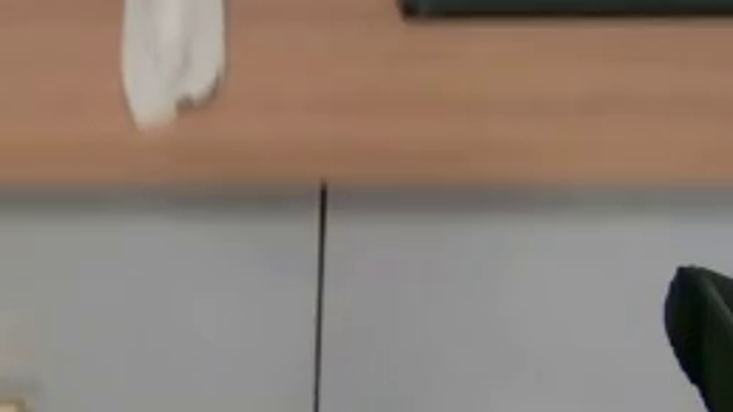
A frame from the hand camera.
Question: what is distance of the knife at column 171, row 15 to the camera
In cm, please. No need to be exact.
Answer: ~38 cm.

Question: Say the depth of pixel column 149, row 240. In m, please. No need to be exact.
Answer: ~0.35 m.

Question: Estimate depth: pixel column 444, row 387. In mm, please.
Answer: ~419 mm.

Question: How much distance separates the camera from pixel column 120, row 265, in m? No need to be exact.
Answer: ~0.36 m.

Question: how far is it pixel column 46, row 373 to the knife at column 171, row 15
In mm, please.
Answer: ~166 mm.

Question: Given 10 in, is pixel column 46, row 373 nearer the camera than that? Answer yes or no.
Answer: No.

